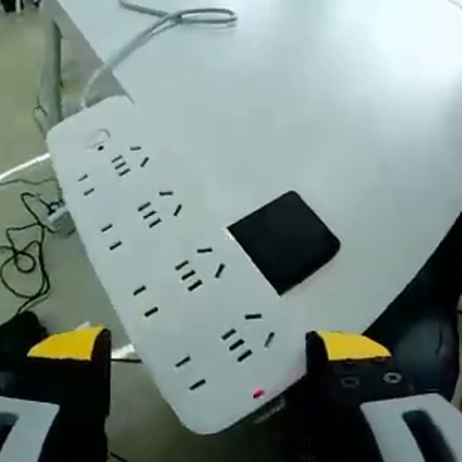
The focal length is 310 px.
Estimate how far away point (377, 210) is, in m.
0.19
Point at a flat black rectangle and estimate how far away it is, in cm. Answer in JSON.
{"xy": [282, 240], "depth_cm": 17.5}
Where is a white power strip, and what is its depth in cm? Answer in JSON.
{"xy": [167, 279], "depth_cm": 14.9}
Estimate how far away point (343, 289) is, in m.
0.16
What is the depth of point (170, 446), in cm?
63.0
